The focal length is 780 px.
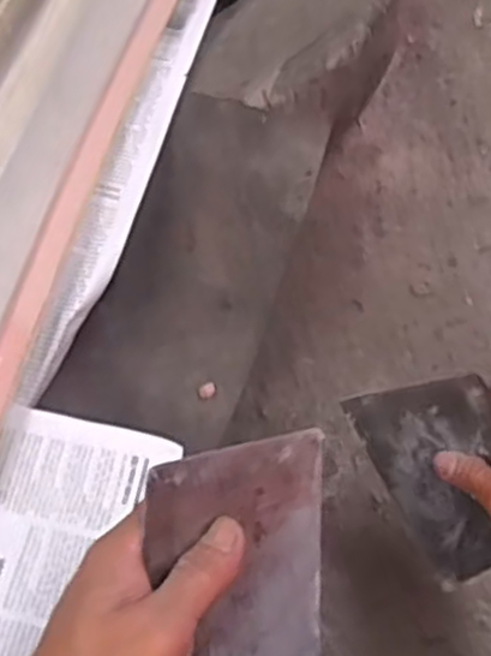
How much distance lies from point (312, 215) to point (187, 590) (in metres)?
0.48

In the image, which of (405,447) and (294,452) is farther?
(405,447)

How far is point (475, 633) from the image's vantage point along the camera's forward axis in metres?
0.64

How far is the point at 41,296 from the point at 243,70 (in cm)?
25.2

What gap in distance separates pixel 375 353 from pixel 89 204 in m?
0.30

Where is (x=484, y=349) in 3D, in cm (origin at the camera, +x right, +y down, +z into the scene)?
(21.8, 1.7, 71.8)

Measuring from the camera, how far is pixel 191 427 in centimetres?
60.2

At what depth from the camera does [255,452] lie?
384 millimetres

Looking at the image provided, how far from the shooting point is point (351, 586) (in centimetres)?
64.7

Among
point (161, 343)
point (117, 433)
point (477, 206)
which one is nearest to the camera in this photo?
point (117, 433)

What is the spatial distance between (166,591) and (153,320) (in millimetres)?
310

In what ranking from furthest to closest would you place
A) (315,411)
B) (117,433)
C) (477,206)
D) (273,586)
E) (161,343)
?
(477,206) → (315,411) → (161,343) → (117,433) → (273,586)

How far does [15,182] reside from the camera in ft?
1.70

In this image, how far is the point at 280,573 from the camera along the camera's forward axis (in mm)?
386

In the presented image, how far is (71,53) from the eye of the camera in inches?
21.73

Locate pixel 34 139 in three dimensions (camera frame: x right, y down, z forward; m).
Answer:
(-0.147, -0.131, 0.528)

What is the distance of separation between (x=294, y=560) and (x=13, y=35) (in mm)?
400

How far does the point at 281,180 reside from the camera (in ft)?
1.94

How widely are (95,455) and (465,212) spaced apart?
1.510 feet

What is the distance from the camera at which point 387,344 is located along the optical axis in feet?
2.36

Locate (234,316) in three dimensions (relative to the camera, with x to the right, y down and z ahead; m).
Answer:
(-0.008, -0.010, 0.610)

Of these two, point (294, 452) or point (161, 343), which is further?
point (161, 343)
